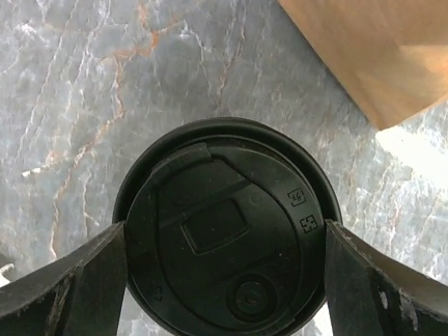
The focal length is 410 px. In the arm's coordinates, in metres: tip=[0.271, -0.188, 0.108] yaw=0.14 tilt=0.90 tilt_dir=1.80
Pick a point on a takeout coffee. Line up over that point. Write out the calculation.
Takeout coffee: at (223, 275)
Going straight down, the gripper lands at: (226, 232)
Error right in the image ≈ 0.000 m
Error up in the image ≈ -0.014 m
Image right, in the arm's axes = (cos(yaw), sin(yaw)) = (cos(0.14), sin(0.14)) = (0.990, 0.140)
Image up, in the arm's axes = (-sin(yaw), cos(yaw)) = (-0.140, 0.990)
Move = error right × image right + error up × image up = 0.000 × (0.990, 0.140) + (-0.014) × (-0.140, 0.990) = (0.002, -0.014) m
Target = tip + move = (0.271, -0.188) + (0.002, -0.014) = (0.273, -0.202) m
Distance to move = √(0.002² + (-0.014)²) = 0.014 m
Already lined up (within 0.02 m)? 0.014 < 0.02, so yes
